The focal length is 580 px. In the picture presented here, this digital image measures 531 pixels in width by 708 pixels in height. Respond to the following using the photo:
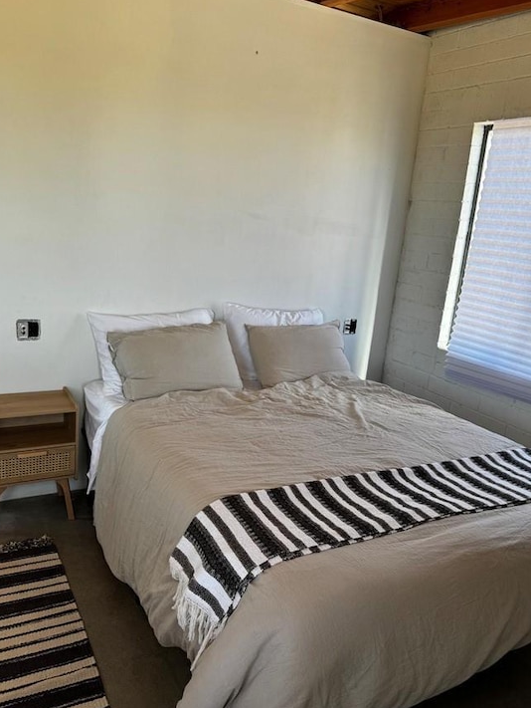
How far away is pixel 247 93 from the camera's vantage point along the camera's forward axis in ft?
9.96

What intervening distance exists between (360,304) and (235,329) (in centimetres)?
98

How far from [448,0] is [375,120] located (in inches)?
28.2

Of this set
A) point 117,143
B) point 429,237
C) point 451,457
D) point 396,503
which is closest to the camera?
point 396,503

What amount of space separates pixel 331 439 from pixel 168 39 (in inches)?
79.2

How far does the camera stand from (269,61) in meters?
3.06

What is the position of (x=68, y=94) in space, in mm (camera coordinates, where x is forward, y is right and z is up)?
(2591, -870, 1145)

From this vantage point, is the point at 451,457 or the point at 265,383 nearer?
the point at 451,457

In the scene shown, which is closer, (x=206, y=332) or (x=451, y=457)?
(x=451, y=457)

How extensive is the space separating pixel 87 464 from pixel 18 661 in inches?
45.9

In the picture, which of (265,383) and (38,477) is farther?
(265,383)

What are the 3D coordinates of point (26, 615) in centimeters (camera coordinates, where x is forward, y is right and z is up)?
(208, -85, -93)

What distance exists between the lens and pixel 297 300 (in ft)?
11.5

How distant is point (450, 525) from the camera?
1.75 m

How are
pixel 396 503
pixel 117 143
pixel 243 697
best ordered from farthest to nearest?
1. pixel 117 143
2. pixel 396 503
3. pixel 243 697

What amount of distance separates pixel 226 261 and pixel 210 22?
1159 mm

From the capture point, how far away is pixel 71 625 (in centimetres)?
206

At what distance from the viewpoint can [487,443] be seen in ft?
8.07

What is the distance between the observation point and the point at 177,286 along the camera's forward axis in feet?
10.0

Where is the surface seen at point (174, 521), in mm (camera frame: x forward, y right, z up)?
(1814, -282, -520)

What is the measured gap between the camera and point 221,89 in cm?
296

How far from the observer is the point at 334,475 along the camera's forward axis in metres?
2.00

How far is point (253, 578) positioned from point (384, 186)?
2.82 m
